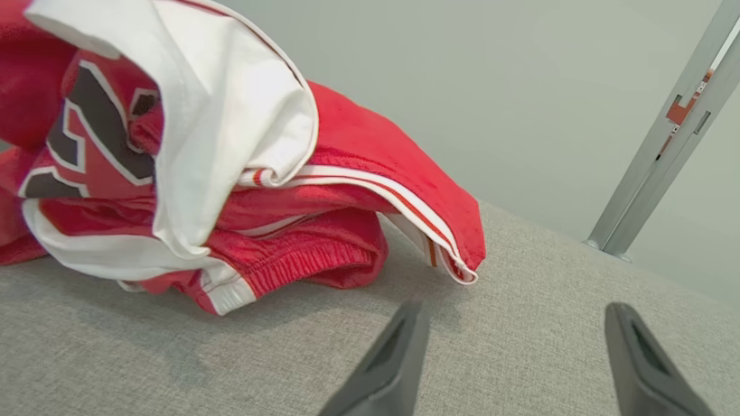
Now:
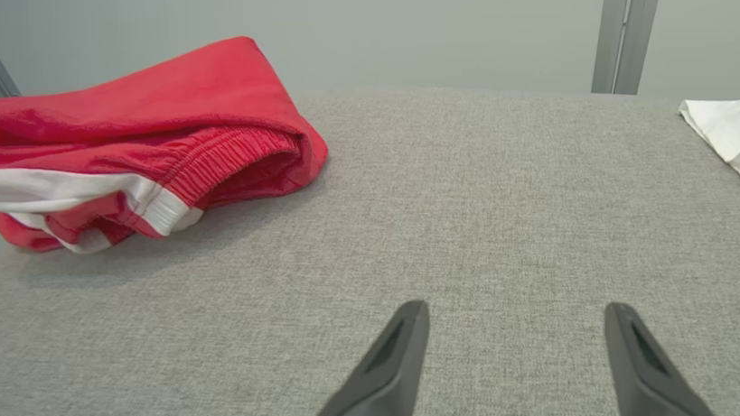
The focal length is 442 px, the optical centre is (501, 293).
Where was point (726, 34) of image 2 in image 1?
[712, 230]
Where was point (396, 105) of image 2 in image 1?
hidden
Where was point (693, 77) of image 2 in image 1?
[676, 252]
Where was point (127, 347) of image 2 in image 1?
out of view
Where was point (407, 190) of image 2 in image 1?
[443, 326]
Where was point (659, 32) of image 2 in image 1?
[660, 208]
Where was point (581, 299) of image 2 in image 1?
out of view
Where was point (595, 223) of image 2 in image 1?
[597, 415]
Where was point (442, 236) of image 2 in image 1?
[468, 389]
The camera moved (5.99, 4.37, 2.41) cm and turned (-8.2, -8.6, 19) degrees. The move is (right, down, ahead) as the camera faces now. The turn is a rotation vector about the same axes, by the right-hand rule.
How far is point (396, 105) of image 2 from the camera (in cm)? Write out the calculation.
Same point in image 1: hidden, so can't triangulate
Depth ≈ 34.6 cm
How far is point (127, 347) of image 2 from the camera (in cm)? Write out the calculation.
Same point in image 1: out of view, so can't triangulate
Depth ≈ 17.5 cm
